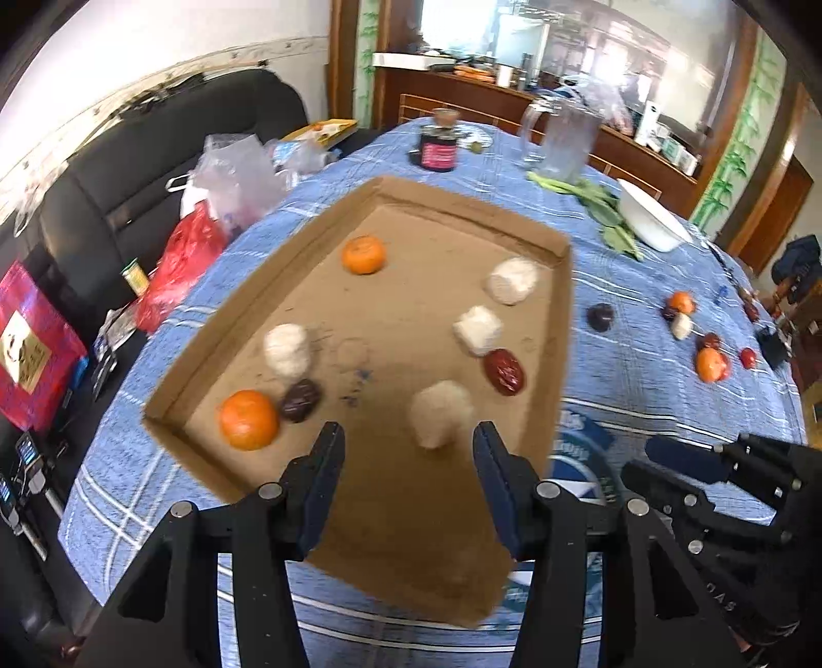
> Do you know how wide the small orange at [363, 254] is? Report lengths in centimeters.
Looks like 3.4 cm.
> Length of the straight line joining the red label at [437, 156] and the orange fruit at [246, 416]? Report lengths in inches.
roughly 15.3 in
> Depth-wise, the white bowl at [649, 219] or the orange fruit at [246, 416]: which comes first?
The orange fruit is closest.
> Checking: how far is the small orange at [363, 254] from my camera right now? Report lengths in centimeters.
22.9 cm, roughly.
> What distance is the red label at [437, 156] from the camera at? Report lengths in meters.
The red label at [437, 156] sits about 0.369 m away.
